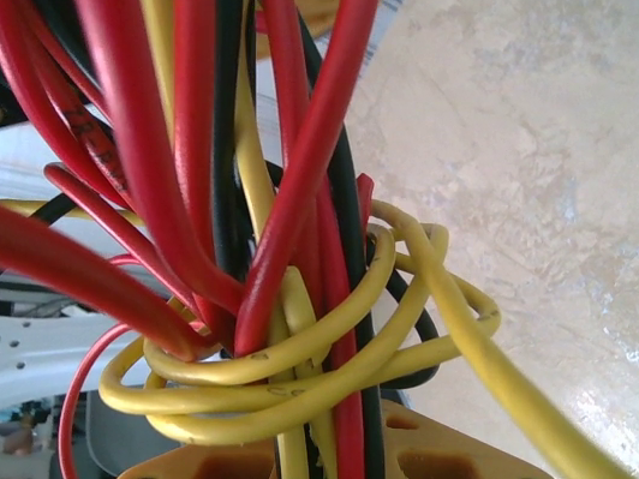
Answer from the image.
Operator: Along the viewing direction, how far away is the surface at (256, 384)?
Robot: 6.1cm
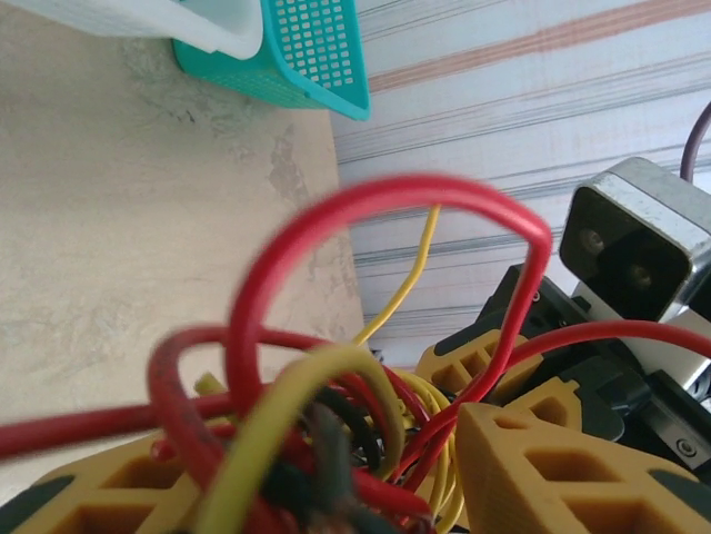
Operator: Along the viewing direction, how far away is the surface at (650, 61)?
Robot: 62.6cm
